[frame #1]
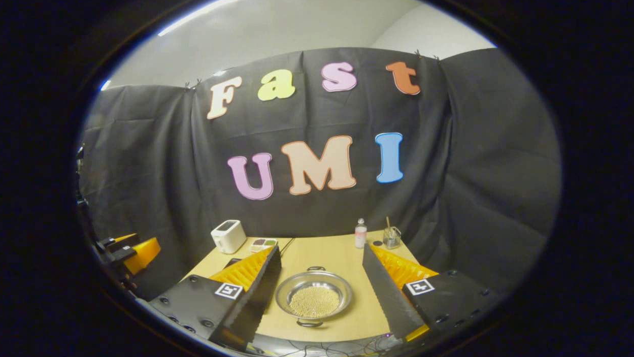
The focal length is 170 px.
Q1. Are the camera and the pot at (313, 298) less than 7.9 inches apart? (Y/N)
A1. N

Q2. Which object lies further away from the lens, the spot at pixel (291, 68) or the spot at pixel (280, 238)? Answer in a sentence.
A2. The farther one is the spot at pixel (280, 238).

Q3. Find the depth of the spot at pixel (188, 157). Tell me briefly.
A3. Roughly 32.8 inches.

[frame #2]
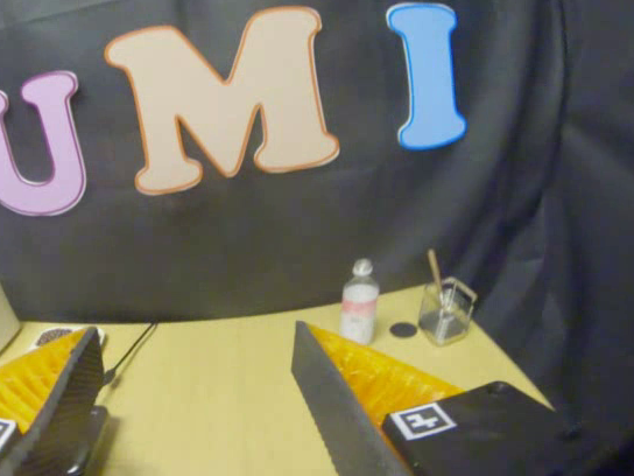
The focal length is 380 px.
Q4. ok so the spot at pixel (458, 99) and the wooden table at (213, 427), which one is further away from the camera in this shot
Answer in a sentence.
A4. The spot at pixel (458, 99) is deeper.

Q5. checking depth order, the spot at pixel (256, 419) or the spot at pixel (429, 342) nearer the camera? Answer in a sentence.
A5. That would be the spot at pixel (256, 419).

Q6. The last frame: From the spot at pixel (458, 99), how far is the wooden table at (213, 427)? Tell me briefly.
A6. approx 29.5 inches

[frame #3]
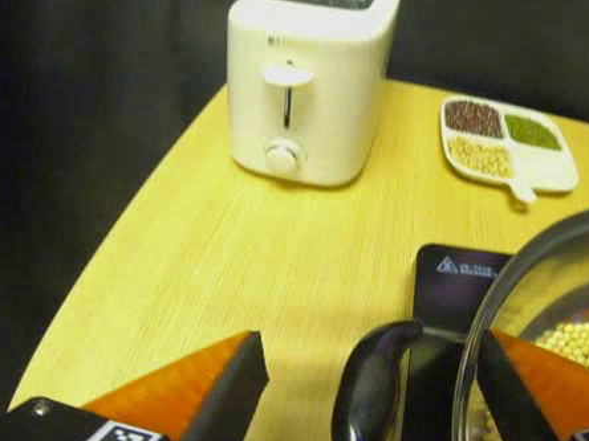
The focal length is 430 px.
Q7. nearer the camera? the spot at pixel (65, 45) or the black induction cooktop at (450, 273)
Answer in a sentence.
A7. That's the black induction cooktop at (450, 273).

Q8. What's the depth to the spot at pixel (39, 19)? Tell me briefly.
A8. Around 13.1 inches.

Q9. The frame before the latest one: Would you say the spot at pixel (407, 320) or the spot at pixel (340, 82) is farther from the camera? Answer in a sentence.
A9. It would be the spot at pixel (407, 320).

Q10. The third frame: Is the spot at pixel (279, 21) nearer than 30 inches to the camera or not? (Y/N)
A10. Y

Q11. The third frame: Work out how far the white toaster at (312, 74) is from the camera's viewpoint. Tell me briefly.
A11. 10.8 inches.

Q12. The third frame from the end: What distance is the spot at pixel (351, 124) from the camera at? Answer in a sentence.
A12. I'd estimate 29.9 inches.

